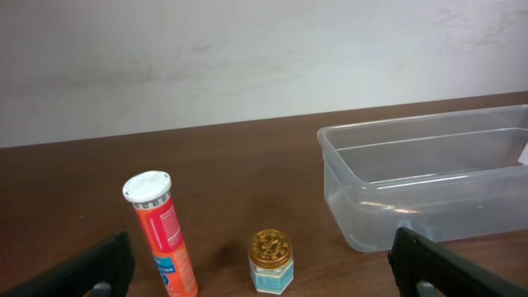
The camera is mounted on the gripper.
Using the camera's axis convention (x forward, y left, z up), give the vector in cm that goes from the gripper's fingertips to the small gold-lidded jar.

(14.8, -0.6, -5.6)

